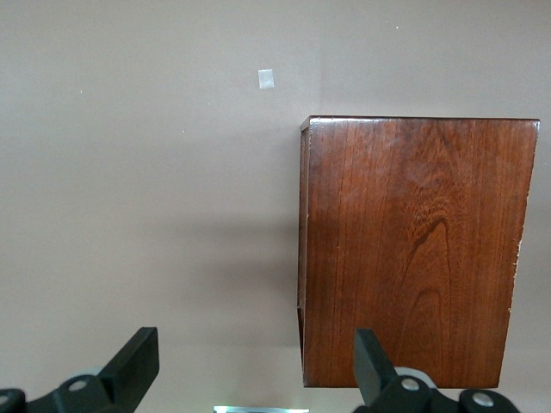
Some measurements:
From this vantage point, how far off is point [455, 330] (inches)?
Estimated at 16.4 in.
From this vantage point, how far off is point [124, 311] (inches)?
Estimated at 25.2 in.
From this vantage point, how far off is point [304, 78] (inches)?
Estimated at 21.9 in.
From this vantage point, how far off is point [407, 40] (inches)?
Estimated at 21.5 in.
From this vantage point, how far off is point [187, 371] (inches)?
Estimated at 26.1 in.
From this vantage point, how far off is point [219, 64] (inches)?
Estimated at 21.8 in.
